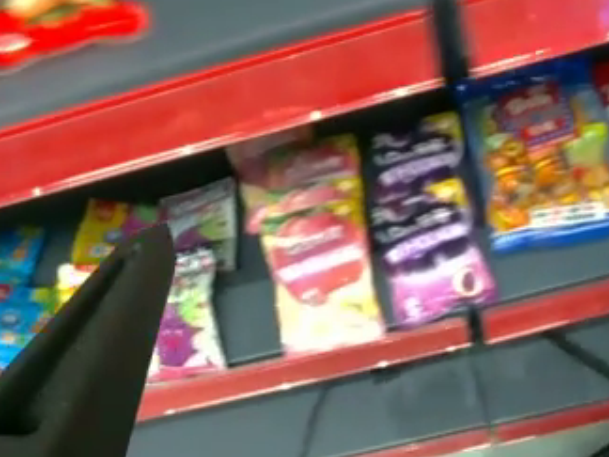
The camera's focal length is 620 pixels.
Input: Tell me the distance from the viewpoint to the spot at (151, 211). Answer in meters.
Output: About 0.812 metres
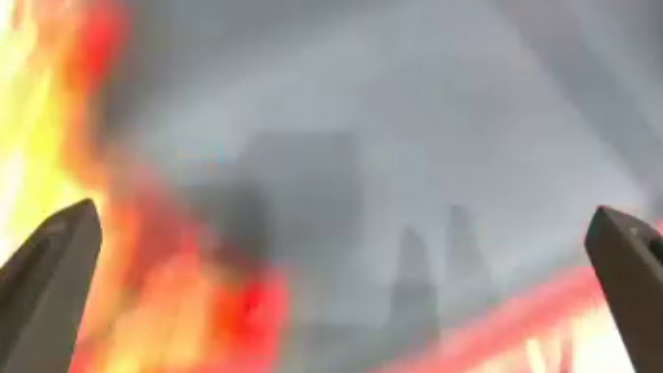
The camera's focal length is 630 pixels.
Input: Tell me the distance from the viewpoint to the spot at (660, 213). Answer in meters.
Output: About 0.237 metres
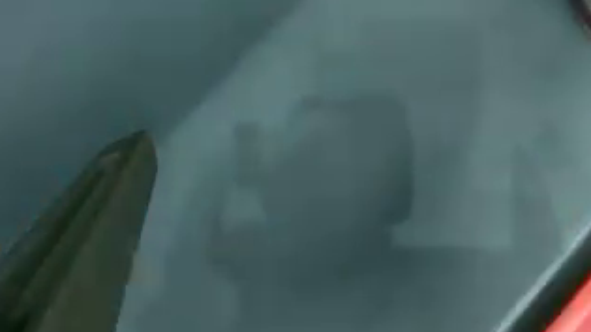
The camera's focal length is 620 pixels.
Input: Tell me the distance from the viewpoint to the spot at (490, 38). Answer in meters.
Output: About 0.216 metres
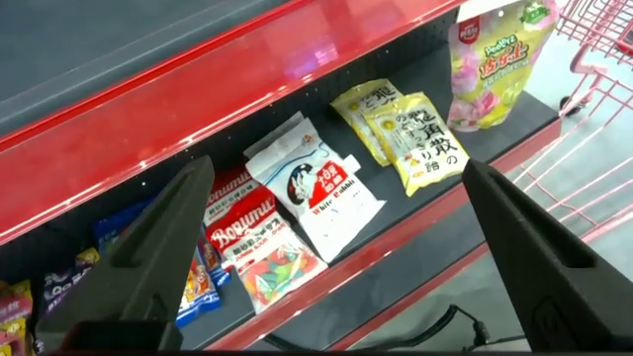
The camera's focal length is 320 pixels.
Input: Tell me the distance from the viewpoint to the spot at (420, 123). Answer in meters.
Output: About 0.593 metres
